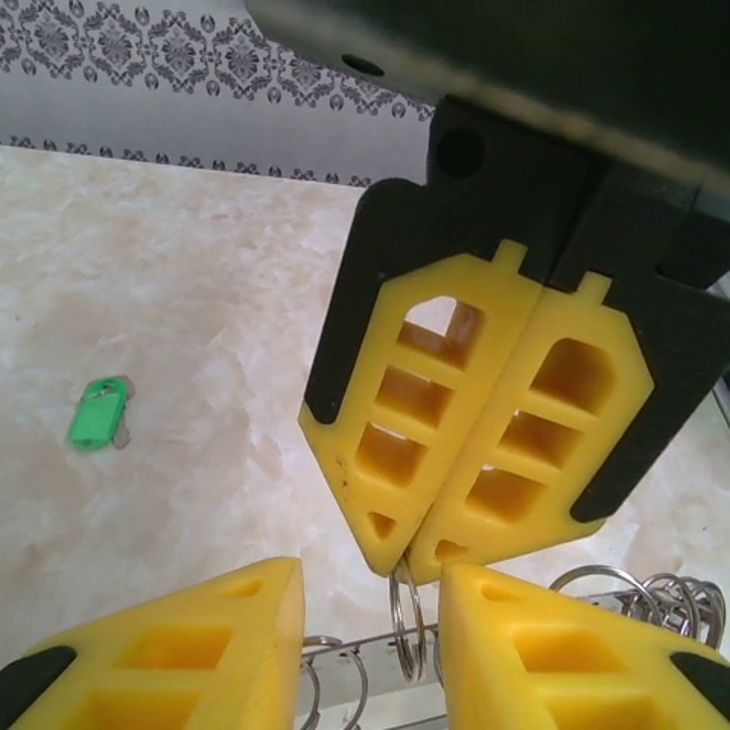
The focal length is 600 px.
Measured left/right from the fingertips, the green tag at pixel column 99, row 411 sits 14.6 cm left.
Looking through the camera, the green tag at pixel column 99, row 411 is about 31.9 cm away.
